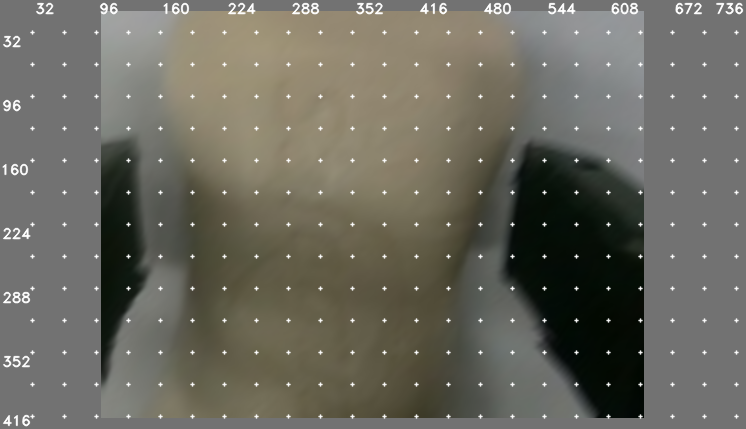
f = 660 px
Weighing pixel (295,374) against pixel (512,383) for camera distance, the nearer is pixel (295,374).
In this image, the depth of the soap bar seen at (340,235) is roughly 7.2 cm.
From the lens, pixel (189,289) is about 7.8 cm away.
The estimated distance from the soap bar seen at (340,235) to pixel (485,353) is 6.2 cm.
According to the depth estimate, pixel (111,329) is 7.9 cm from the camera.
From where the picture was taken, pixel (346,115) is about 7.1 cm away.
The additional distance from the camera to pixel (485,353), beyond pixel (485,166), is 4.7 cm.
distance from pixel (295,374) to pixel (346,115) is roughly 2.9 cm
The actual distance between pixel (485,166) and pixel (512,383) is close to 6.2 cm.
